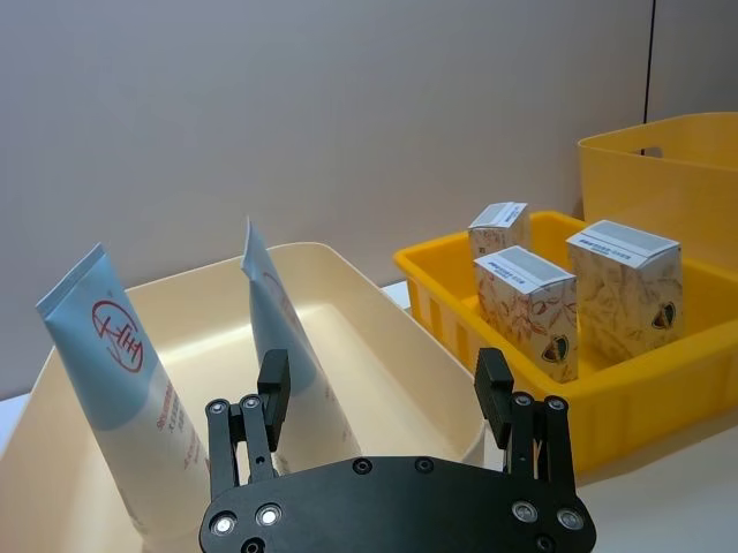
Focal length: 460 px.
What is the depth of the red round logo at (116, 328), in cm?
21.8
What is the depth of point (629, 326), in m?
0.305
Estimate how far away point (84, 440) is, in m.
0.335
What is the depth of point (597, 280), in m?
0.312
